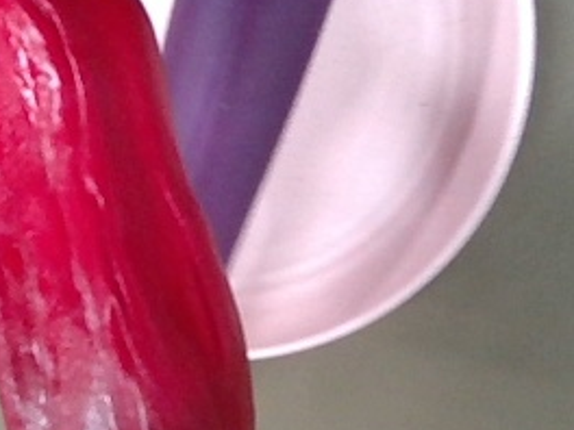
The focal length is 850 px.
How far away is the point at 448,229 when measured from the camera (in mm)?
255

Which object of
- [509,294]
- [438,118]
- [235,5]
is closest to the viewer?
[235,5]

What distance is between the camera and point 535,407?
30.8 centimetres

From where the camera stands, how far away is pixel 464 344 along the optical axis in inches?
11.84

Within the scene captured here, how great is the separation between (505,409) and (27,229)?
24.2 centimetres

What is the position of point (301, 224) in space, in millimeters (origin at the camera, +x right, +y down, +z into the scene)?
(4, 3, 282)

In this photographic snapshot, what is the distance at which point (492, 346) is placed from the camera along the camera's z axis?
300 millimetres

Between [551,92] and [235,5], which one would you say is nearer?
[235,5]

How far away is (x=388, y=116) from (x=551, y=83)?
4.8 cm

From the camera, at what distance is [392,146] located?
0.27m

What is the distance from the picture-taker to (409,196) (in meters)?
0.27

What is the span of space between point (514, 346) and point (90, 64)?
227 mm

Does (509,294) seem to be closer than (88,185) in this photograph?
No

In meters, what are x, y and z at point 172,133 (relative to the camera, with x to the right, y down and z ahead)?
(-0.016, -0.011, 0.118)

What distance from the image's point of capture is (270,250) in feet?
0.94

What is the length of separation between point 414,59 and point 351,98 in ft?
0.07

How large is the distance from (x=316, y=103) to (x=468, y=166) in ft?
0.16

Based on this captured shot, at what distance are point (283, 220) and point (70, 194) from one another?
0.18 metres

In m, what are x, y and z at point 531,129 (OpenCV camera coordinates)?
(0.074, -0.026, 0.265)

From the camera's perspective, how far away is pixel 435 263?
25.6 cm

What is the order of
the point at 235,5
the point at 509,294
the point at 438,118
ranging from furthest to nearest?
the point at 509,294
the point at 438,118
the point at 235,5

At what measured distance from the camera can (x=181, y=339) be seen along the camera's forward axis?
112mm
